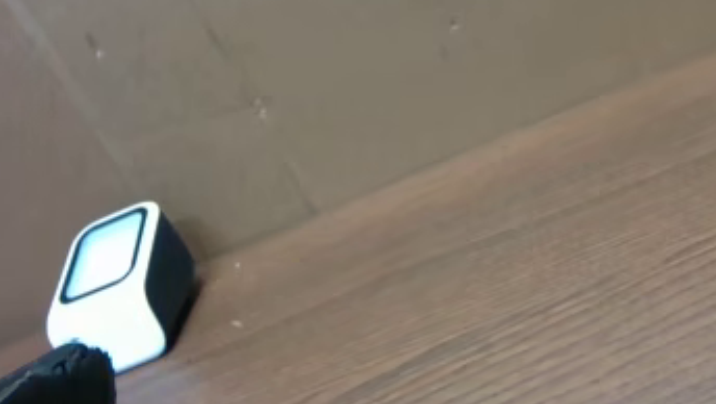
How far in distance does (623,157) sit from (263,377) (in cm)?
30.8

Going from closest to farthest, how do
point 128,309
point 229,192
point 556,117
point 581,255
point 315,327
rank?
1. point 581,255
2. point 315,327
3. point 128,309
4. point 556,117
5. point 229,192

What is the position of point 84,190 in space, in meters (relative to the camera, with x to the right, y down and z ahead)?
(-0.257, -0.013, 0.690)

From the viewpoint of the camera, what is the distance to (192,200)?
688mm

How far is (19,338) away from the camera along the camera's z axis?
0.765m

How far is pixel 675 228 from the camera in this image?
40.3 centimetres

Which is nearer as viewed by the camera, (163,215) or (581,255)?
(581,255)

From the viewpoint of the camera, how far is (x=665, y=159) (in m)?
0.470

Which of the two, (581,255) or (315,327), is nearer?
(581,255)

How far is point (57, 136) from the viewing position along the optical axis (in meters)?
0.665

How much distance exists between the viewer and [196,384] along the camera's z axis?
1.724 feet

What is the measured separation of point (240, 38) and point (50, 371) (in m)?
0.549

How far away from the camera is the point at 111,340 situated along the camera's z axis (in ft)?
1.906

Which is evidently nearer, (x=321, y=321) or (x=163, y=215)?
(x=321, y=321)

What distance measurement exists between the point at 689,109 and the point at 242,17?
1.279 ft

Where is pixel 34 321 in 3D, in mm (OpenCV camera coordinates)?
(-327, 120, 764)

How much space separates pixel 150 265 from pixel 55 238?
7.04 inches

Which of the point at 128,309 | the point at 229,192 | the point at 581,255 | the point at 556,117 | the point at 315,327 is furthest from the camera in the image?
the point at 229,192

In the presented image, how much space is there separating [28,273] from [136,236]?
0.622ft

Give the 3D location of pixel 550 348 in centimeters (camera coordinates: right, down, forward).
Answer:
(10.8, 8.2, 37.4)

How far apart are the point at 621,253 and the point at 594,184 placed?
0.300 feet

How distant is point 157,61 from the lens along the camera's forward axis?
0.625 metres

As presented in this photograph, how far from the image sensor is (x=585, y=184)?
496 mm
